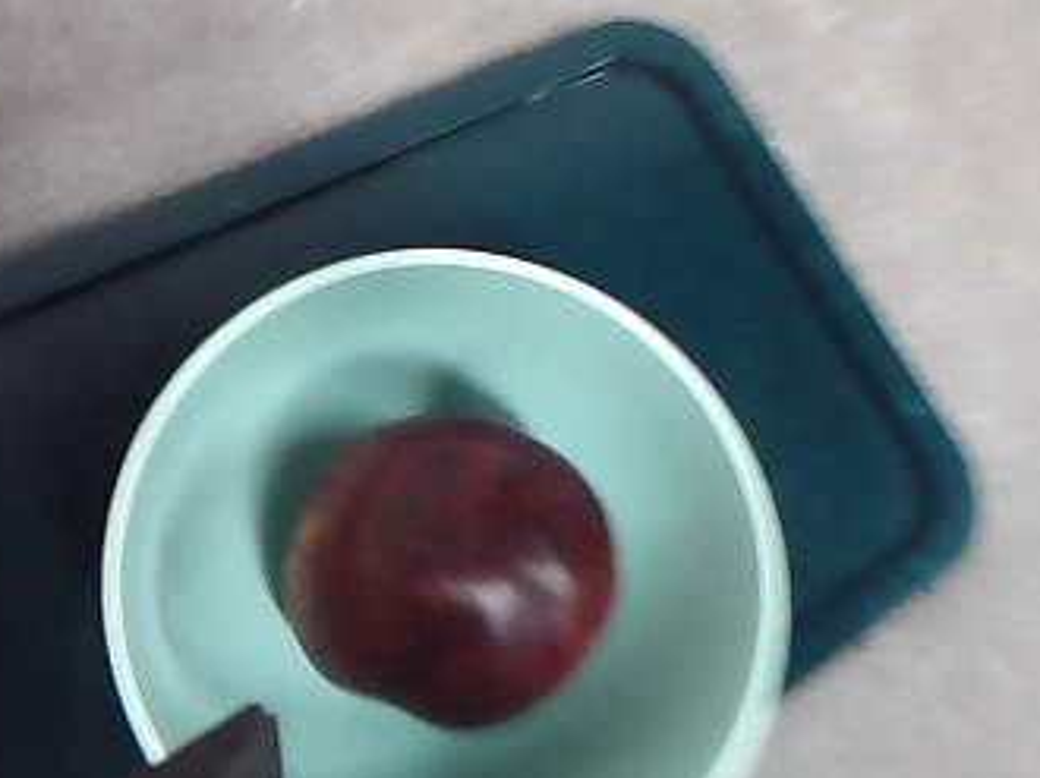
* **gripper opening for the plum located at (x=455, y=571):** 61 mm
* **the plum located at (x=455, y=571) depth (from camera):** 259 mm
